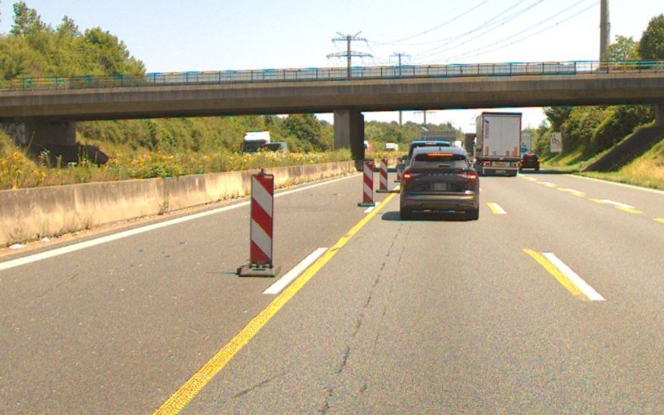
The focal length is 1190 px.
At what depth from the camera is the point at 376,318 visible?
11.0 m

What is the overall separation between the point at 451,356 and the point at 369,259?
8.20 meters

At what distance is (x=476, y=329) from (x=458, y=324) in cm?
28

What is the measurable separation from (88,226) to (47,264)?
20.5 ft

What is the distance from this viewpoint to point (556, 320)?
10897 mm

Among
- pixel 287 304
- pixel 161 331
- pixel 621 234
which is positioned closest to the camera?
pixel 161 331

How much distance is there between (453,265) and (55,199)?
8.04 metres

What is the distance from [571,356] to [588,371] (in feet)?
2.08

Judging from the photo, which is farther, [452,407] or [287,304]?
[287,304]

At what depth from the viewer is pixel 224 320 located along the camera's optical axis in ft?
35.5

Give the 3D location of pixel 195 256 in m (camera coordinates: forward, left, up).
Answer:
(17.34, 1.93, -0.66)

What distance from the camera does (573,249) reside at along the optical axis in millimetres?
18701

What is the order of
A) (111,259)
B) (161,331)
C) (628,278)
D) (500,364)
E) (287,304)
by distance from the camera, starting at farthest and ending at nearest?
(111,259), (628,278), (287,304), (161,331), (500,364)

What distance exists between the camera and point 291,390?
305 inches

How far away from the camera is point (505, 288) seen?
43.6 feet

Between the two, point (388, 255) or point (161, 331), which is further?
point (388, 255)

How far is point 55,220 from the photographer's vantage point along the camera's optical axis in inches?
815

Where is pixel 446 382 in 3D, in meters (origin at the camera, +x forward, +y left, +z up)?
(7.94, -0.76, -1.11)

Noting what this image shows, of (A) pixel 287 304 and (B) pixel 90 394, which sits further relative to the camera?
(A) pixel 287 304

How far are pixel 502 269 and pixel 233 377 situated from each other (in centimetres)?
798

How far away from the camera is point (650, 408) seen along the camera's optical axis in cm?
708

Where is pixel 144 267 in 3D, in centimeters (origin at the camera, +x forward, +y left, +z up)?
(1566, 239, -72)

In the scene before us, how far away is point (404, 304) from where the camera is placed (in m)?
11.8
